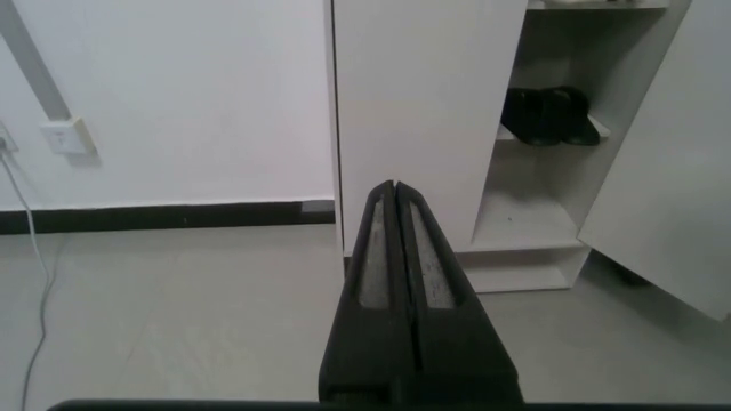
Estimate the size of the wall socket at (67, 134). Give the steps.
Physical size ≈ 6.7 cm
Edge pixels: (65, 121), (70, 153)
Size in the image = √((70 − 65)² + (153 − 121)²) = 32 px
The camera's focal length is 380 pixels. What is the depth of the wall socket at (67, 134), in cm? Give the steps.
Distance from the camera = focal length × physical size ÷ size in the image = 380 × 6.7 ÷ 32 = 79.6 cm
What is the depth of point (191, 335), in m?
0.713
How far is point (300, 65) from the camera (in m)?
0.724
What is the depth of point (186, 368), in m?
0.662
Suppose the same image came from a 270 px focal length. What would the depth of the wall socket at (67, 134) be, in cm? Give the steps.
Distance from the camera = focal length × physical size ÷ size in the image = 270 × 6.7 ÷ 32 = 56.5 cm
